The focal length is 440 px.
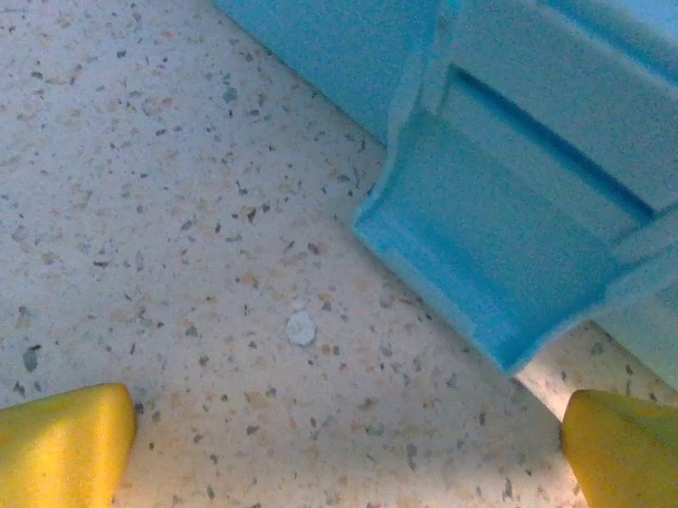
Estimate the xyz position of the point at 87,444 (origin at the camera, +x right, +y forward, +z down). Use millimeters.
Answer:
(-46, 79, 35)

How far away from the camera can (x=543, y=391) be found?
3.73 inches

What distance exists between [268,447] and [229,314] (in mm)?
31

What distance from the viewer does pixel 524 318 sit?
0.085 metres

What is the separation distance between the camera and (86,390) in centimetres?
8.7

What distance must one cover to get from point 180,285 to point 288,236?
0.029 meters

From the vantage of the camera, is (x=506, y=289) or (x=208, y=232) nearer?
(x=506, y=289)

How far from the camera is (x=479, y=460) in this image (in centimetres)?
9.1

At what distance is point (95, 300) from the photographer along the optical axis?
4.16 inches

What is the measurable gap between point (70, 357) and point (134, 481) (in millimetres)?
32

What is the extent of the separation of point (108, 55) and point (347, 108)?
78 mm

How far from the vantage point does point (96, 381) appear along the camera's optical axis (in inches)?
3.90

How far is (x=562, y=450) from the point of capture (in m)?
0.092

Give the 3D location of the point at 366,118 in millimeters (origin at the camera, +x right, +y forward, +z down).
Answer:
(7, 111, -35)

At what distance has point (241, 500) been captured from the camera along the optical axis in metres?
0.090

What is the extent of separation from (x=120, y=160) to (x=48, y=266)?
3.3 cm

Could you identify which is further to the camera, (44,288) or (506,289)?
(44,288)

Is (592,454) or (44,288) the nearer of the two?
(592,454)

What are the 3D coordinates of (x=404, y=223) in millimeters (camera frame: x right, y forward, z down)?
(15, 96, -7)

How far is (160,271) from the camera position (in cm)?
10.8

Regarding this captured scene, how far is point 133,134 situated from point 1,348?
6.3 cm
